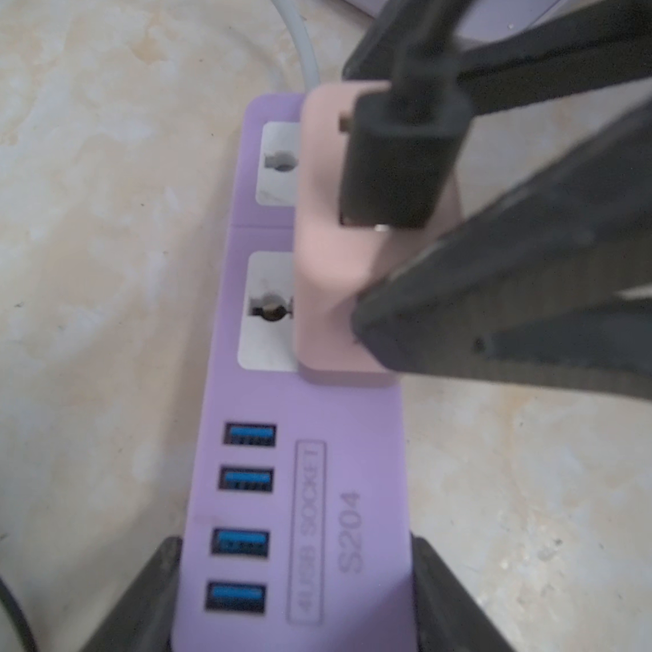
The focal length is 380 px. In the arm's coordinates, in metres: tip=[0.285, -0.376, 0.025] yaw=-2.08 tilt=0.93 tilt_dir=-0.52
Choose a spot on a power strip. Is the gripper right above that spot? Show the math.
Power strip: pixel (294, 567)
Where the gripper would land: (275, 533)
Offset right in the picture ≈ 0.004 m
Offset up in the picture ≈ -0.005 m
Picture right, in the arm's axes = (cos(yaw), sin(yaw)) = (cos(-2.08), sin(-2.08)) = (-0.487, -0.873)
Picture up, in the arm's axes = (-sin(yaw), cos(yaw)) = (0.873, -0.487)
Move = offset right × picture right + offset up × picture up = 0.004 × (-0.487, -0.873) + (-0.005) × (0.873, -0.487) = (-0.006, -0.001) m
Target = tip + move = (0.285, -0.376) + (-0.006, -0.001) = (0.279, -0.377) m
Length of the move = √((-0.006)² + (-0.001)²) = 0.006 m
Lined up (within 0.02 m)? 0.006 < 0.02, so yes
